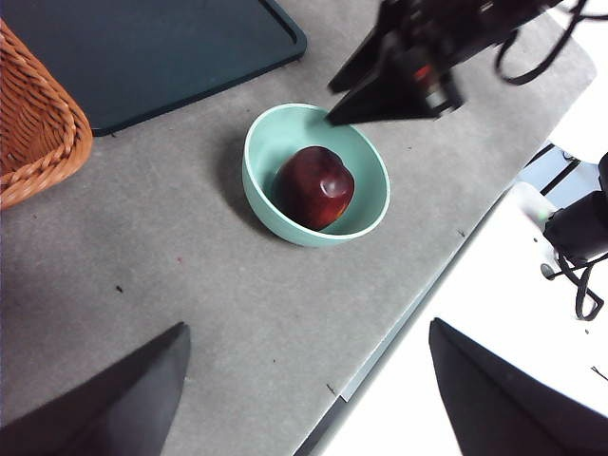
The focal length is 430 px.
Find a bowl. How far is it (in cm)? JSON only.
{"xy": [292, 127], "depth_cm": 36.3}
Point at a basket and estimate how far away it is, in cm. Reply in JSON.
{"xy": [45, 130], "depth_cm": 25.9}
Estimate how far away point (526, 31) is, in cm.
73.2
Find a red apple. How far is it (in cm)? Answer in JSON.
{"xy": [313, 187], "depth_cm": 31.9}
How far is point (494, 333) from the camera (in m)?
0.40
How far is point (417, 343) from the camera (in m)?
0.36
